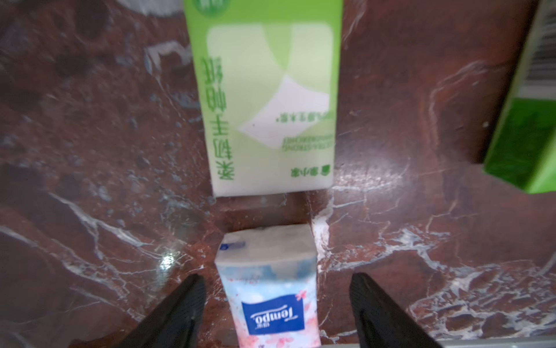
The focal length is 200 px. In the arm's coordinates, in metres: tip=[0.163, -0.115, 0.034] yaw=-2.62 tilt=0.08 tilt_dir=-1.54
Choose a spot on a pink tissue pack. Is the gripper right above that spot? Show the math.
Pink tissue pack: pixel (268, 289)
Going straight down, the gripper lands at: (276, 272)
Offset right in the picture ≈ -0.004 m
Offset up in the picture ≈ -0.011 m
Picture right, in the arm's axes = (cos(yaw), sin(yaw)) = (cos(-2.62), sin(-2.62)) = (-0.867, -0.498)
Picture up, in the arm's axes = (-sin(yaw), cos(yaw)) = (0.498, -0.867)
Move = offset right × picture right + offset up × picture up = -0.004 × (-0.867, -0.498) + (-0.011) × (0.498, -0.867) = (-0.002, 0.012) m
New position = tip + move = (0.163, -0.115) + (-0.002, 0.012) = (0.161, -0.103) m
Length of the move = √((-0.002)² + 0.012²) = 0.012 m
Lined up (within 0.02 m)? 0.012 < 0.02, so yes
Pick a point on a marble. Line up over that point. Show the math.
Marble: pixel (90, 151)
Going straight down, the gripper lands at: (276, 272)
Offset right in the picture ≈ -0.095 m
Offset up in the picture ≈ 0.054 m
Picture right, in the arm's axes = (cos(yaw), sin(yaw)) = (cos(-2.62), sin(-2.62)) = (-0.867, -0.498)
Picture up, in the arm's axes = (-sin(yaw), cos(yaw)) = (0.498, -0.867)
Move = offset right × picture right + offset up × picture up = -0.095 × (-0.867, -0.498) + 0.054 × (0.498, -0.867) = (0.109, 0.000) m
New position = tip + move = (0.163, -0.115) + (0.109, 0.000) = (0.272, -0.115) m
Length of the move = √(0.109² + 0.000²) = 0.109 m
Already lined up (within 0.02 m)? 0.109 ≥ 0.02, so no
